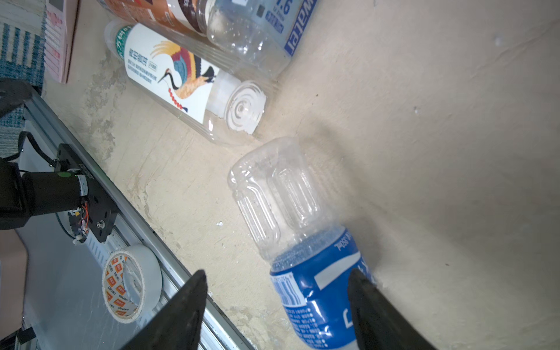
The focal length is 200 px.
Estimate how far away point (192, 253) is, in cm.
24.3
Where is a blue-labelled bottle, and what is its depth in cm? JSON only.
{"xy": [308, 247], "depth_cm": 12.1}
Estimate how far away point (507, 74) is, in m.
0.12
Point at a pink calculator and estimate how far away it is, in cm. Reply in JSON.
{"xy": [59, 17], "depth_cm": 33.0}
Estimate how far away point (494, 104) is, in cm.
12.2
